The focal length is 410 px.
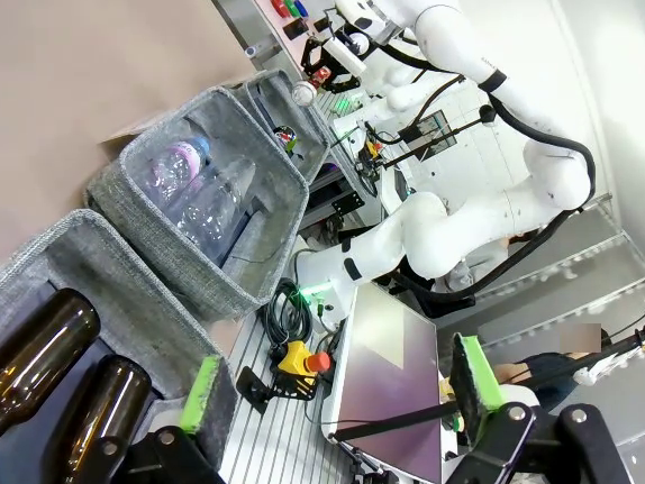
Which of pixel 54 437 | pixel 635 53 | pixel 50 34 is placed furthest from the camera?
pixel 635 53

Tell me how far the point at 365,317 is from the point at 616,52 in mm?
2327

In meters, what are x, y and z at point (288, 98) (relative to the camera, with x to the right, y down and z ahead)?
(-0.080, -0.335, 0.907)

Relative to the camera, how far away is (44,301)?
0.299m

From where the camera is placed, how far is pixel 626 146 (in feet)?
7.669

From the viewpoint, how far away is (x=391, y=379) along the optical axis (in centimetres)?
104.2

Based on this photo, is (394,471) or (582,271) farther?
(582,271)

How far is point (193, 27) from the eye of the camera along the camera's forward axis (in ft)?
2.452

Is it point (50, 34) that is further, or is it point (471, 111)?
point (471, 111)

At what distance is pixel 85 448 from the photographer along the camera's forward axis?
0.252 m

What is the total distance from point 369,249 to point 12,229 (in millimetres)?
740

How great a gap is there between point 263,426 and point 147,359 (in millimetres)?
398

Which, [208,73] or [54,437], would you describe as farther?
[208,73]

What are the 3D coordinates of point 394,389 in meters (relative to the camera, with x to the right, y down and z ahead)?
(0.193, 0.391, 1.025)

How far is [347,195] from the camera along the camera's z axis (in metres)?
2.156

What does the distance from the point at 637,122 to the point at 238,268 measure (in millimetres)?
2811

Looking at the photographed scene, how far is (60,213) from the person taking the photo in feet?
1.157

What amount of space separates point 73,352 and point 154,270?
147mm

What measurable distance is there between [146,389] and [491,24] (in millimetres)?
2941

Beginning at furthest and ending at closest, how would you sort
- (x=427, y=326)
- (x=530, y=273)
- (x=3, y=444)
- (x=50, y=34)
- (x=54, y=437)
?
(x=530, y=273), (x=427, y=326), (x=50, y=34), (x=54, y=437), (x=3, y=444)

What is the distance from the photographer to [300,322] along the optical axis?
0.917 m

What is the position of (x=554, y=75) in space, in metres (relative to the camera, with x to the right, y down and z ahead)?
(1.695, -1.225, 2.476)

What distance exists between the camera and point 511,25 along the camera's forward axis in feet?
7.664
